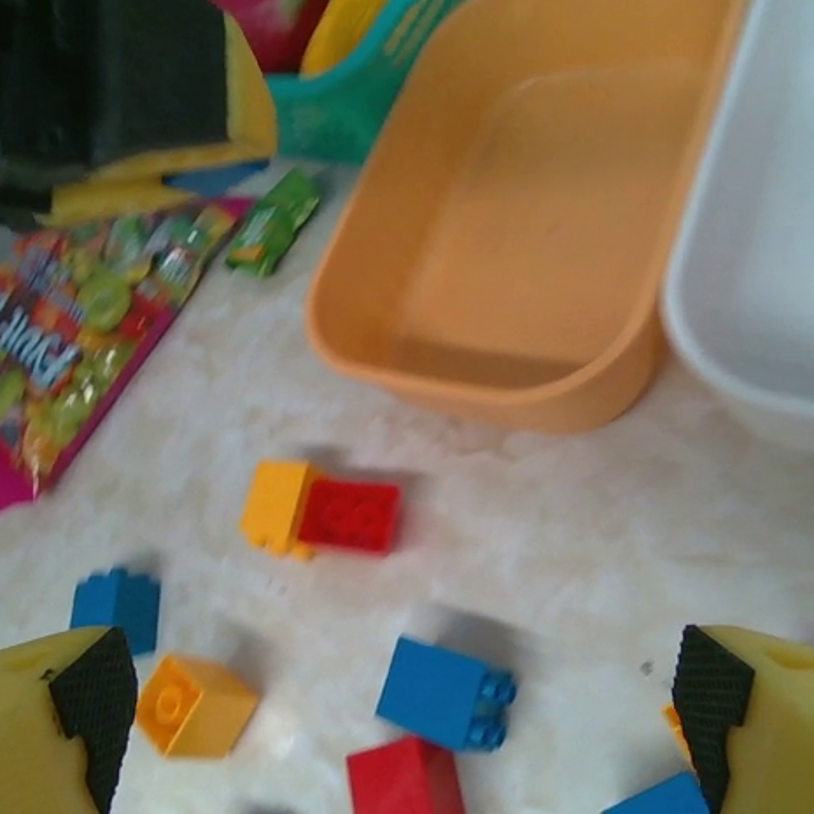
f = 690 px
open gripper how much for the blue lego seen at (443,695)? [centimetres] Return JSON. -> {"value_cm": 3.2}
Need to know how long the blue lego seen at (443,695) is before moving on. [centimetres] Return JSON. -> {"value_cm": 4.9}
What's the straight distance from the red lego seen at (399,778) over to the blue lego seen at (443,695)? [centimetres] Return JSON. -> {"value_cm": 3.3}
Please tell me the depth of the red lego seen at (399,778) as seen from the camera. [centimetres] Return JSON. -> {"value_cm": 24.9}
